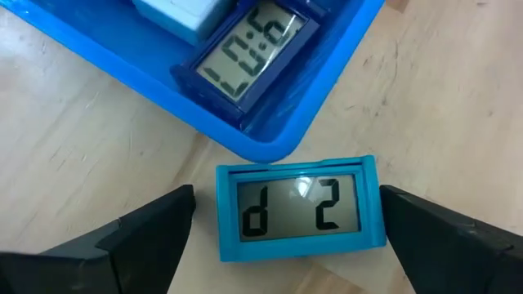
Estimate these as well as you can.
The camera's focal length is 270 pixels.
**Question:** From the camera's view, which side of the grey display located at (300, 207) should I push, left or right, to slide it toward the blue-and-white block located at (189, 17)?
**Answer:** right

**Question:** Scanning the picture left to right like English text, which would you reach first, the grey display located at (300, 207) or the blue-and-white block located at (189, 17)?
**Answer:** the blue-and-white block

